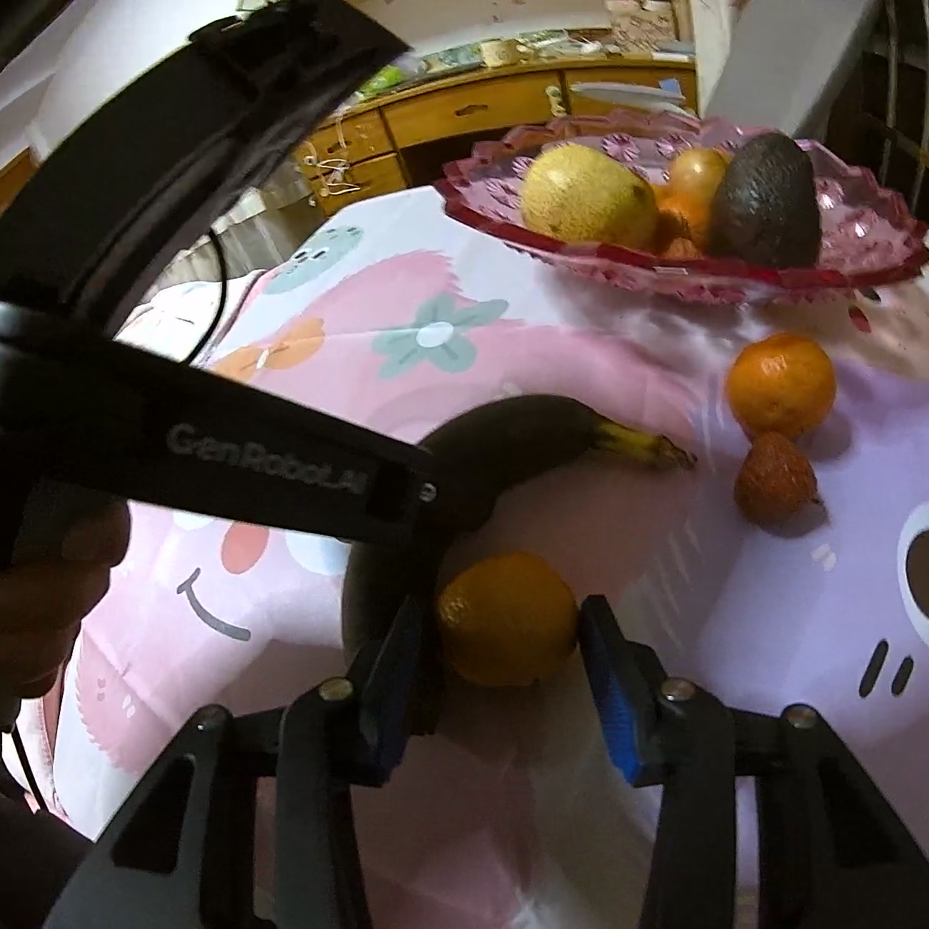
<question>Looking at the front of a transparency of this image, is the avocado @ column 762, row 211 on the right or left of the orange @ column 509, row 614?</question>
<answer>right</answer>
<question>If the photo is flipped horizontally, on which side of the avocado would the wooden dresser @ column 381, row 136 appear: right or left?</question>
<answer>right</answer>
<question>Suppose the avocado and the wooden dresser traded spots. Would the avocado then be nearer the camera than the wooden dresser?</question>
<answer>no</answer>
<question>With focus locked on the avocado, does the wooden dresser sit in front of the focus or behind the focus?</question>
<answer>behind the focus</answer>
